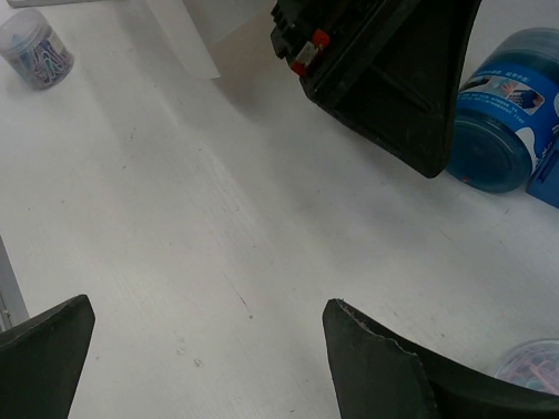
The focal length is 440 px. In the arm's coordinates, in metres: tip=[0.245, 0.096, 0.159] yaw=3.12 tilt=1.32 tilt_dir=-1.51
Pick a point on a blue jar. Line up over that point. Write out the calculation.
Blue jar: at (514, 111)
Spot straight below the gripper: (283, 377)
Gap right in the picture ≈ 0.143 m
Gap up in the picture ≈ 0.122 m
Picture right, in the arm's axes = (cos(yaw), sin(yaw)) = (cos(3.12), sin(3.12)) = (-1.000, 0.022)
Picture up, in the arm's axes = (-sin(yaw), cos(yaw)) = (-0.022, -1.000)
Move = gap right × picture right + gap up × picture up = 0.143 × (-1.000, 0.022) + 0.122 × (-0.022, -1.000) = (-0.146, -0.119) m
New position = tip + move = (0.245, 0.096) + (-0.146, -0.119) = (0.099, -0.023) m
Length of the move = √((-0.146)² + (-0.119)²) = 0.188 m
Lined up to begin with (within 0.02 m)? 0.188 ≥ 0.02, so no
